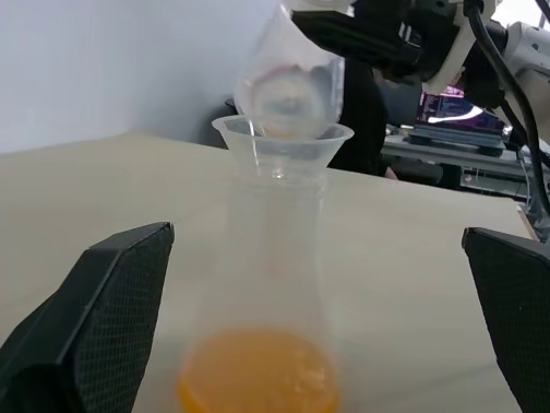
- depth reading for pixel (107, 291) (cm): 7
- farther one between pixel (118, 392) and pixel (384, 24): pixel (384, 24)
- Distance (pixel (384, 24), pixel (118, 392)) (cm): 23
